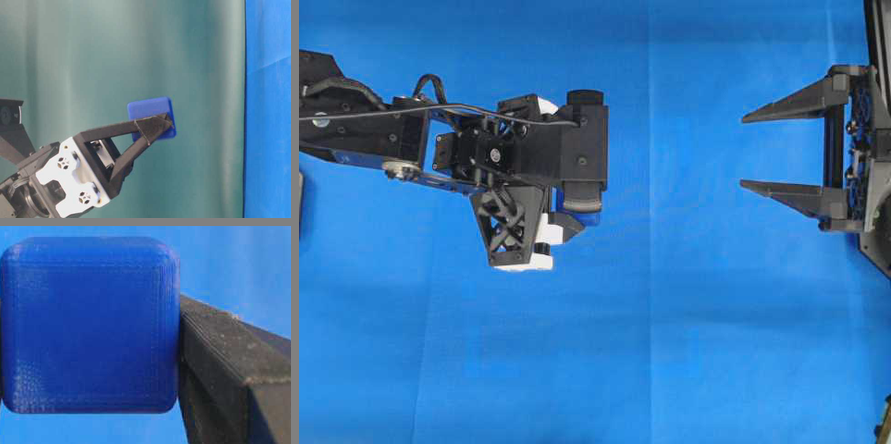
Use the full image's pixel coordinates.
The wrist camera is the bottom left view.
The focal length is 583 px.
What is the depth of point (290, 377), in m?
0.095
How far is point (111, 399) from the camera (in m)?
0.134
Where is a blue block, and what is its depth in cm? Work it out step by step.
Pixel: (89, 325)
Edges: (0, 325), (179, 325)
Size in pixels = 179 − 0 = 179 px
Actual size ≈ 4.1 cm
Distance = focal length × actual size / size in pixels = 583 × 4.1 / 179 = 13.4 cm
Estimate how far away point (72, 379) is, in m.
0.134
